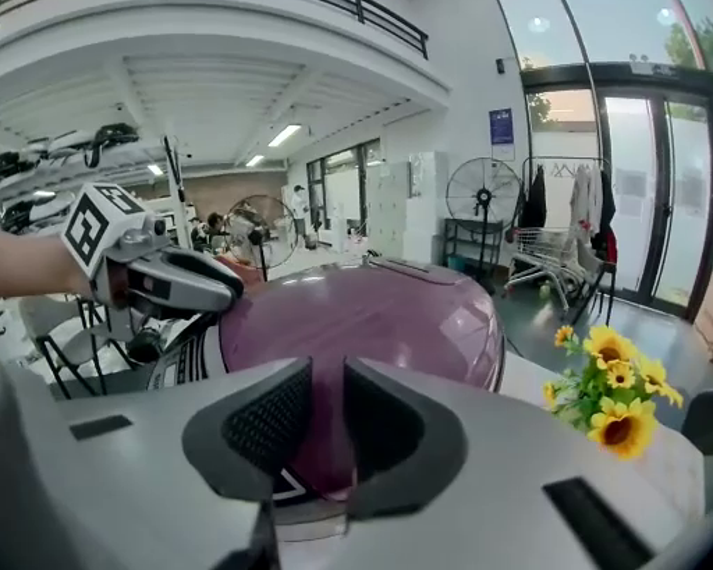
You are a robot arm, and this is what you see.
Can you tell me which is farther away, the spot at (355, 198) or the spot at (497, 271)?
the spot at (355, 198)
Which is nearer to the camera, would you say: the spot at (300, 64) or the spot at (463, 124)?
the spot at (300, 64)
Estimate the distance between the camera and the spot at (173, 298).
about 15 centimeters
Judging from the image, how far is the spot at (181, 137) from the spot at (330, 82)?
about 313 centimeters
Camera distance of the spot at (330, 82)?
about 202 centimeters
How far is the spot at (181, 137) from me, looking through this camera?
about 264 centimeters
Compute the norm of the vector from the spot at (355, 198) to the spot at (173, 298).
about 502 centimeters
